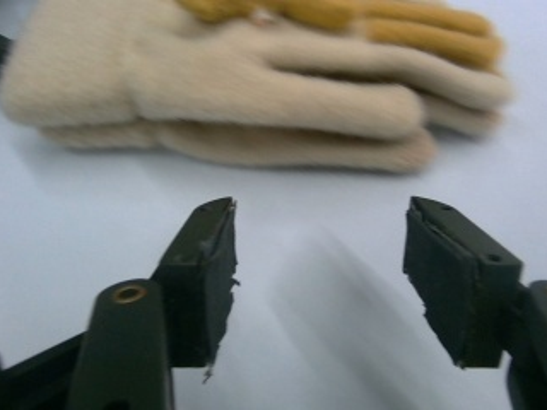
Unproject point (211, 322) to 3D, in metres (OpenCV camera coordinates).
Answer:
(-0.012, 0.023, 0.073)

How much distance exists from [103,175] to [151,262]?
0.05m

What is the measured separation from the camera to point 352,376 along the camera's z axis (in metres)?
0.11

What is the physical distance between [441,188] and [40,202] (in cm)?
16.0

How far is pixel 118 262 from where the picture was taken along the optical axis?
0.14 meters

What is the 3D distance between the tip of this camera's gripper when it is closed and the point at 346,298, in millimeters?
29

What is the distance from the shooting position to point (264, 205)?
0.476 feet

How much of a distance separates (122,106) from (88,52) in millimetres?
25

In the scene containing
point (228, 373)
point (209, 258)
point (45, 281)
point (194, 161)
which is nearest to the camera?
point (209, 258)

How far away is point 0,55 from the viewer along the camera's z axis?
166 mm

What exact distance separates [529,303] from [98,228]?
5.49 inches

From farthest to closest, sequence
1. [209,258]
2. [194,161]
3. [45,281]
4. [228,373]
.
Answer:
[194,161] → [45,281] → [228,373] → [209,258]

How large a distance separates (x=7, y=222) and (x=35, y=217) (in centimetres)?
1.0

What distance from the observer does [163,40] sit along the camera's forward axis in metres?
0.14

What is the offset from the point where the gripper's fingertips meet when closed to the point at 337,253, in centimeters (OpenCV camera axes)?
(0.9, 1.1, 2.0)

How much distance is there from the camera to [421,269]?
0.09 meters

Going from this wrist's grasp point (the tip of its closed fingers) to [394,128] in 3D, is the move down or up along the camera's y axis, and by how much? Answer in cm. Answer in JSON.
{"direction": "up", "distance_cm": 3.4}

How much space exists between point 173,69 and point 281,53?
3.8cm

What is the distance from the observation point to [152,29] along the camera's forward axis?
14.0 centimetres

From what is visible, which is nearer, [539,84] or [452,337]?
[452,337]

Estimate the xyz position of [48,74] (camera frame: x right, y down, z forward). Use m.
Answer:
(-0.081, -0.047, 0.137)

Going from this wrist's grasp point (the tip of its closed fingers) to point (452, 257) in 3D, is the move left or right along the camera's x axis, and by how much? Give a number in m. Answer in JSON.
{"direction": "right", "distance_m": 0.022}

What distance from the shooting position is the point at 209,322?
0.07 m

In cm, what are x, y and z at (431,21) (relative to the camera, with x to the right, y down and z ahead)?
(6.5, -7.6, 14.9)

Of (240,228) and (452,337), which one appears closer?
(452,337)

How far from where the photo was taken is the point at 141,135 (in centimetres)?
15.2

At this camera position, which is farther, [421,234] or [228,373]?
[228,373]
